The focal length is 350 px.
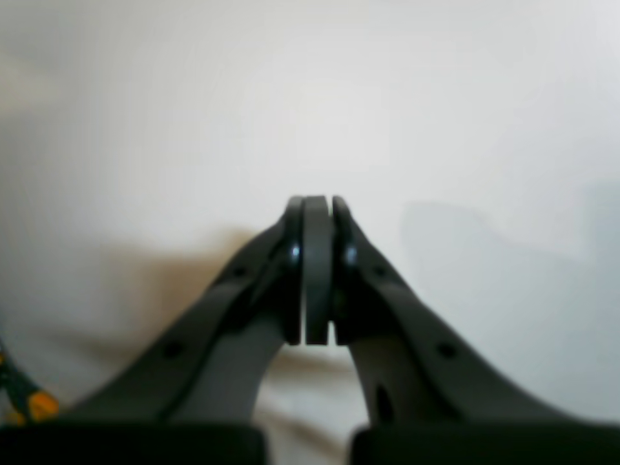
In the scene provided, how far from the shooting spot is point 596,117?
14.9 cm

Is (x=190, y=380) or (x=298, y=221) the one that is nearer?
(x=190, y=380)

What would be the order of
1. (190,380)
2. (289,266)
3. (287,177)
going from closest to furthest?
(190,380)
(289,266)
(287,177)

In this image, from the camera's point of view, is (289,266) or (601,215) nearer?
(289,266)

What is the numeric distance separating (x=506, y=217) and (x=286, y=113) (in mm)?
131

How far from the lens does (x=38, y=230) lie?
0.905 feet

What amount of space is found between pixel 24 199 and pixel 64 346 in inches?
4.72

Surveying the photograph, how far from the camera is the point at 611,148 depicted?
14.9cm

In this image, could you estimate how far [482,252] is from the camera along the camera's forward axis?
179mm

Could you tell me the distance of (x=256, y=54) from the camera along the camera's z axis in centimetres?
20.4

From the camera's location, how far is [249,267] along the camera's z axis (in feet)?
0.286

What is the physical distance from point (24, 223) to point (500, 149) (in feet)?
1.102

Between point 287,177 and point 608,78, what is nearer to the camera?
point 608,78

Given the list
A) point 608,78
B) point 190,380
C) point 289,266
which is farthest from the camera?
point 608,78

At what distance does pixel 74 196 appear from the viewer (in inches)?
10.55

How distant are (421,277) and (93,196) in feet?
0.794

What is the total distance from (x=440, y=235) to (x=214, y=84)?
0.531ft

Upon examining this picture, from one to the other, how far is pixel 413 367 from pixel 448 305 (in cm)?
14.3

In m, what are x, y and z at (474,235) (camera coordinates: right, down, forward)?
(0.084, 0.002, 0.179)

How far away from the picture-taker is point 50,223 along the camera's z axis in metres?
0.274

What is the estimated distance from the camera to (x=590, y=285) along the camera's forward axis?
163 mm

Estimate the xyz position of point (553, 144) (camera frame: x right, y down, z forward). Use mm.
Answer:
(111, -40, 158)

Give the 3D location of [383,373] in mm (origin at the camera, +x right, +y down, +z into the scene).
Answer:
(16, 31, 77)
